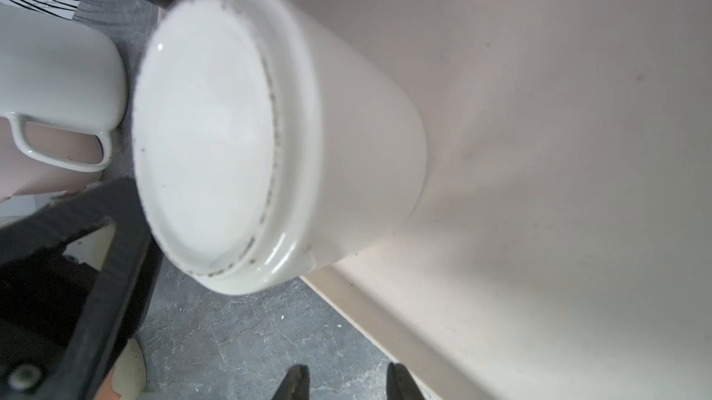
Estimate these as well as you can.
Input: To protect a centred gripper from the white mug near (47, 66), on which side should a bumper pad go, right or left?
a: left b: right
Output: a
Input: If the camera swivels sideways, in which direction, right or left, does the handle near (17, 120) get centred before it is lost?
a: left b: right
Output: a
